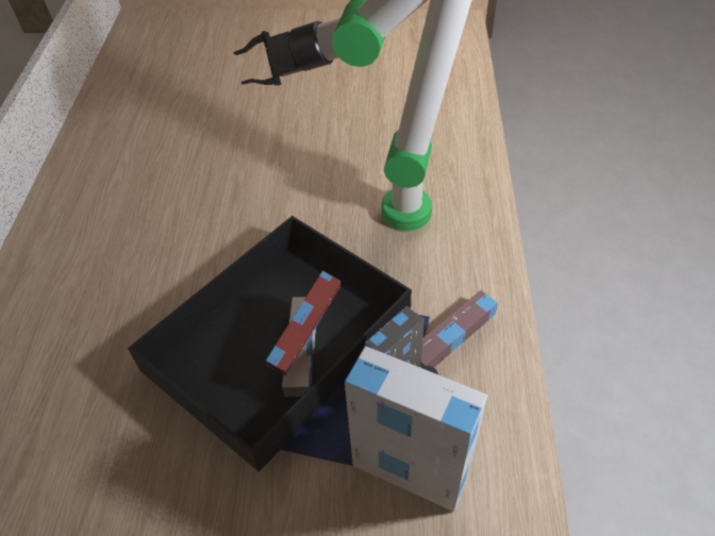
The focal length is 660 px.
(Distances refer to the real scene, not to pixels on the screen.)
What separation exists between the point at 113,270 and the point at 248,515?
1.938 feet

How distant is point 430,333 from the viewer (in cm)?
118.2

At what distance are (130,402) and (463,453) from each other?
0.611m

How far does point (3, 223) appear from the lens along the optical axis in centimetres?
141.7

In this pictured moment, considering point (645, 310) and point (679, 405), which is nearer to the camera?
point (679, 405)

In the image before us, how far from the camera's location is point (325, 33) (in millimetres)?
1127

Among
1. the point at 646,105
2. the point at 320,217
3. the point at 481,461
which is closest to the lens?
the point at 481,461

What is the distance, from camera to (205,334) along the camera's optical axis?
124.6cm

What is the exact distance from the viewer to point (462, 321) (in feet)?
3.924

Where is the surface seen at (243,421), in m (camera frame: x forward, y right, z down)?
(1.130, -0.192, 0.259)

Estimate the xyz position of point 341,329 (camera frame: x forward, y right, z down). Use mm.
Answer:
(1242, -31, 114)

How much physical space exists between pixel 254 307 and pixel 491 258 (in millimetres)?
481

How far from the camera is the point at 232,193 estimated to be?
148.9cm

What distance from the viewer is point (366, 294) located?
1292mm

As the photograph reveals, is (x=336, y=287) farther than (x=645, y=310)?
No

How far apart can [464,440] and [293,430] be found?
363 mm

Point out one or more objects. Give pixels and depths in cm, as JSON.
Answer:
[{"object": "box", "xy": [412, 426], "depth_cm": 86.9}]

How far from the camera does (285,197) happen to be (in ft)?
4.841
